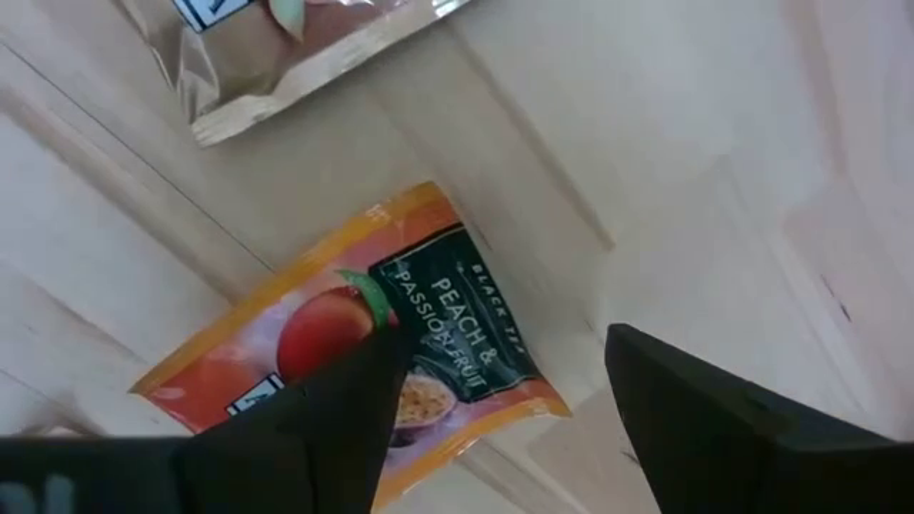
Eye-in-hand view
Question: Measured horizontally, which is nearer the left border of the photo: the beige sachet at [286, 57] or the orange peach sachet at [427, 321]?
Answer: The beige sachet

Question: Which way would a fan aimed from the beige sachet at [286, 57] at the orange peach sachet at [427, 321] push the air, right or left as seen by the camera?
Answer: Right

